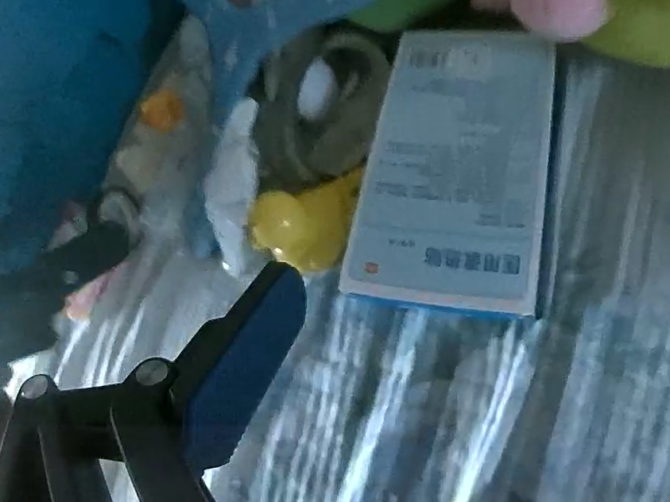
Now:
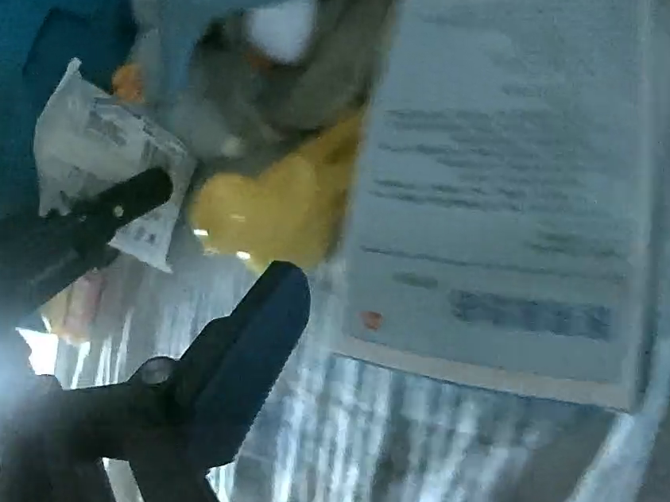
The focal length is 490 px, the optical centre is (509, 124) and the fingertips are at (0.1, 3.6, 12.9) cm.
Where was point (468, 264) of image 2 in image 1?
[435, 232]
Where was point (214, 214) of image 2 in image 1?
[268, 219]
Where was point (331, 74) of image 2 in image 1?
[344, 135]
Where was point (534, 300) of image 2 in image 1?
[475, 252]
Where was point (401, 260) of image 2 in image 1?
[392, 231]
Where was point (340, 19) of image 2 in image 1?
[353, 92]
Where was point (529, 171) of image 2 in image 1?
[475, 180]
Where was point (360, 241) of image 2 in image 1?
[365, 220]
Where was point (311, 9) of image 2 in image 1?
[332, 82]
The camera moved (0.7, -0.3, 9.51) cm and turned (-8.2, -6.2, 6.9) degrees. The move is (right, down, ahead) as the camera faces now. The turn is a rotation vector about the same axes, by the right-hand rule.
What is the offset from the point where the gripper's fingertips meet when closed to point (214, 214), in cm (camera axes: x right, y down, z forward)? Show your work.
In image 1: (268, 219)
Lens distortion: significant, but it mostly cancels in the depth
Corrected for the turn = (268, 219) rotated by (8.2, 6.2, -6.9) degrees = (343, 169)
Shift in x = 343 − 214 = 129 px
Pixels from centre = 343 − 509 = -166 px
Depth = (focal length × move right − pixels from centre × move ahead) / shift = (490 × 0.7 − (-166) × 9.51) / 129 = (343 − (-1578.66)) / 129 = 1921.66 / 129 = 14.9 cm
Right of the camera ≈ -10.5 cm
Down from the camera ≈ 3.2 cm
Offset = (right, down, depth) − fingertips = (-10.5, 3.2, 14.9) − (0.1, 3.6, 12.9) = (-10.6, -0.4, 2.0) cm
If I closed now, would that point be between the fingertips? no
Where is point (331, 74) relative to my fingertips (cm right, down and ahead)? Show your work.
In image 1: (344, 135)
Lens distortion: small
Corrected for the turn = (344, 135) rotated by (8.2, 6.2, -6.9) degrees = (399, 82)
Shift in x = 399 − 331 = 68 px
Pixels from centre = 399 − 509 = -110 px
Depth = (focal length × move right − pixels from centre × move ahead) / shift = (490 × 0.7 − (-110) × 9.51) / 68 = (343 − (-1046.1)) / 68 = 1389.1 / 68 = 20.4 cm
Right of the camera ≈ -7.8 cm
Down from the camera ≈ -2.2 cm
Offset = (right, down, depth) − fingertips = (-7.8, -2.2, 20.4) − (0.1, 3.6, 12.9) = (-7.9, -5.8, 7.5) cm
If I closed now, would that point be between the fingertips? no
